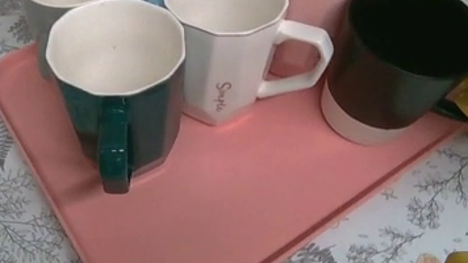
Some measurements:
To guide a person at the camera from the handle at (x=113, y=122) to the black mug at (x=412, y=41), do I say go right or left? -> right
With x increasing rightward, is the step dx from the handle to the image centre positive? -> yes
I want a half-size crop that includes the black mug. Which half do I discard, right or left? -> left
